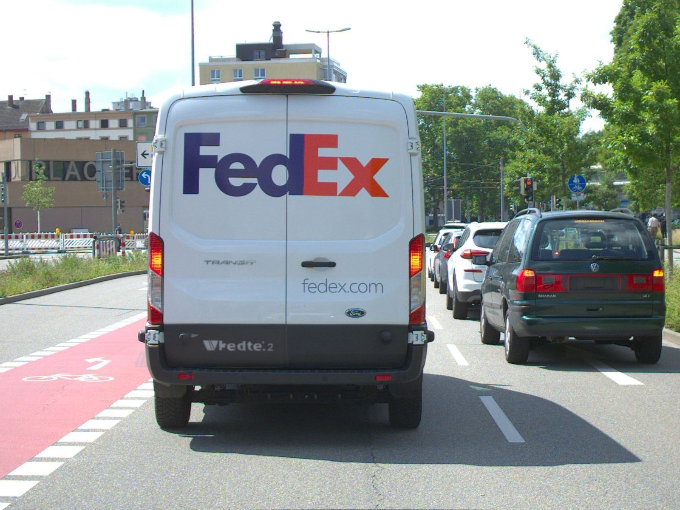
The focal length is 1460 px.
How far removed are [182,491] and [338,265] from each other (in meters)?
2.05

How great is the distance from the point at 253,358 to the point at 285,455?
2.26 feet

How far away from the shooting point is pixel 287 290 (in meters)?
9.84

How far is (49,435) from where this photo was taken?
10643 millimetres

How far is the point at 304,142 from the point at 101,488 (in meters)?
2.76

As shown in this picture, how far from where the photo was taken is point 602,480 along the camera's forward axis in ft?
29.4

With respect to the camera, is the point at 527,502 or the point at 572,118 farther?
the point at 572,118

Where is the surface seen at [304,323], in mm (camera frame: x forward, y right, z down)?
(9827, -238, 456)

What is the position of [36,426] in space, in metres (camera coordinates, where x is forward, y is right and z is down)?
(11.24, -2.33, 1.31)

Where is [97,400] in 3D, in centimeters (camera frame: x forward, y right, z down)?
(1280, -212, 127)

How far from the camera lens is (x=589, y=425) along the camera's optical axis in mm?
11356

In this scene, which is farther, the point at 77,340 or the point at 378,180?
the point at 77,340

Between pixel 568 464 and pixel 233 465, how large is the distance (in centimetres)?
219

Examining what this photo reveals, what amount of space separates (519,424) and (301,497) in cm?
347

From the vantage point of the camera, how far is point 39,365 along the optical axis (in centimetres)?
1605

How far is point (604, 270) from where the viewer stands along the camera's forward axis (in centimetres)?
1563

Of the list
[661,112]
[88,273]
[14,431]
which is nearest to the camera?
[14,431]

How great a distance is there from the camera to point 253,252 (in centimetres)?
989

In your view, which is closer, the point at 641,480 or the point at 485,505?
the point at 485,505

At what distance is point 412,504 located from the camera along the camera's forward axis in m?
8.01

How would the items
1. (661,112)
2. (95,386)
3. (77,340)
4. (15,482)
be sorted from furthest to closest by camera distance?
(661,112), (77,340), (95,386), (15,482)

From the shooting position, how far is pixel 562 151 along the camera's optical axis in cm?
3799

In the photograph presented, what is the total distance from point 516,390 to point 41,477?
20.0 feet
